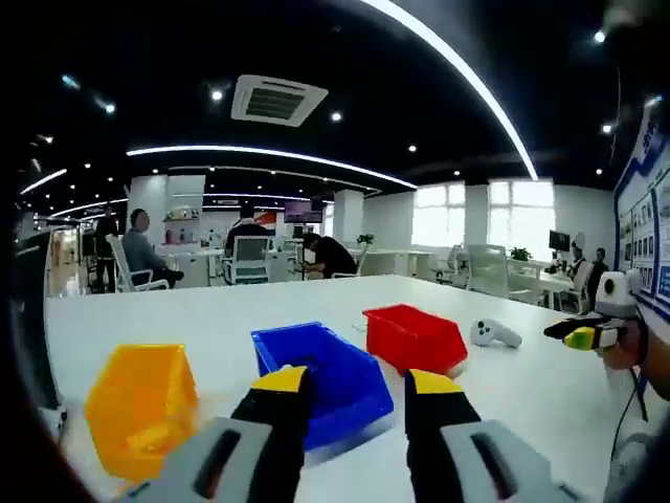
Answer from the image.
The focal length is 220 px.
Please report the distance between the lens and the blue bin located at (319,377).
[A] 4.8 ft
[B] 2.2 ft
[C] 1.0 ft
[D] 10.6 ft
[C] 1.0 ft

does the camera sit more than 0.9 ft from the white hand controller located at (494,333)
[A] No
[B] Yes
[B] Yes

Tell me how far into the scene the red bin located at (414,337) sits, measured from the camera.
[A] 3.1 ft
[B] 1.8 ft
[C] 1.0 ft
[C] 1.0 ft

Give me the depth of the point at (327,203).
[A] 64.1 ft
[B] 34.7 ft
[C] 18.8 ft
[C] 18.8 ft

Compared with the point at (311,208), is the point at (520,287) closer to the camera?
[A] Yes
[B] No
[A] Yes

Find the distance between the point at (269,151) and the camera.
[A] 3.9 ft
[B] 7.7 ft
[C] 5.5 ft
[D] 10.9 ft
[D] 10.9 ft

